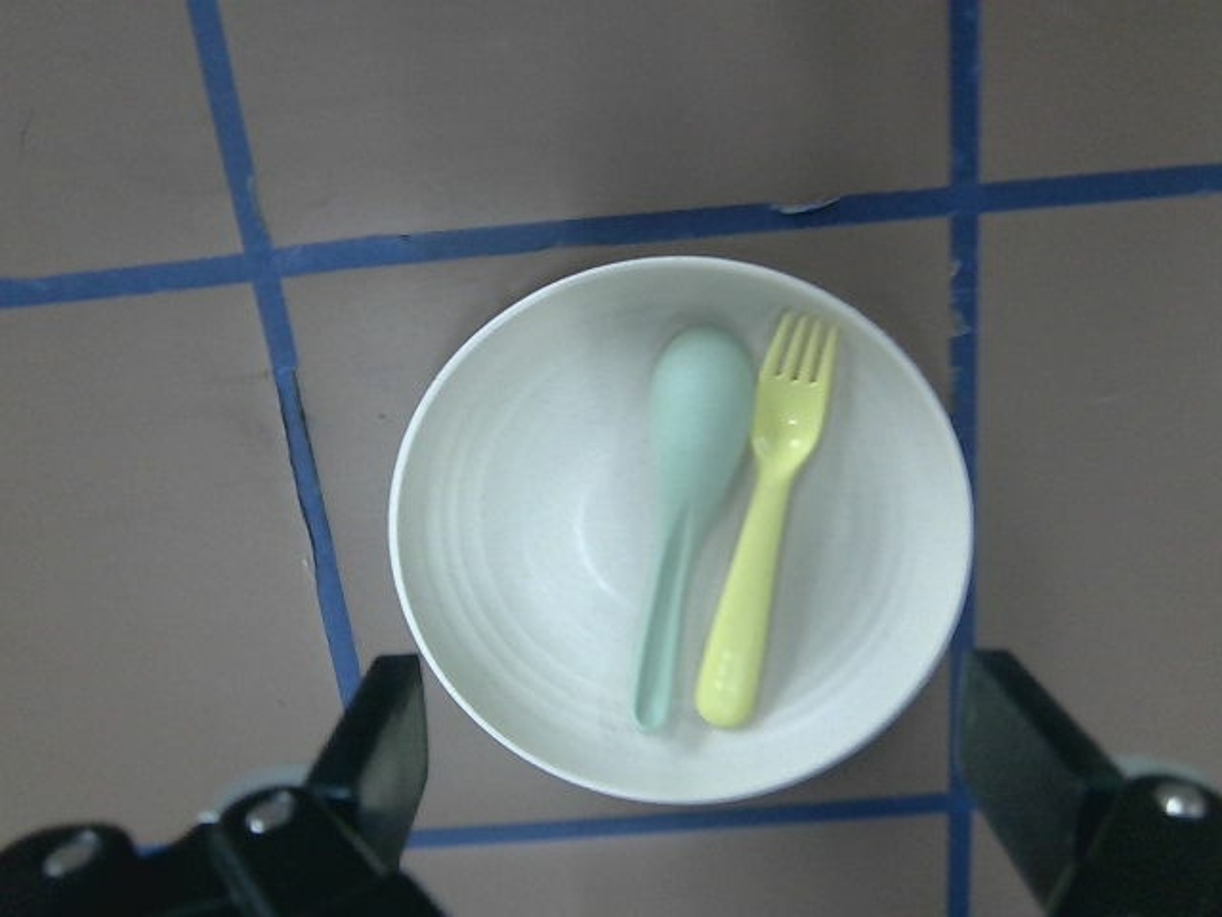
In reality, the plate is 19.9 cm wide.
In camera coordinates, the plate has a depth of 33.5 cm.
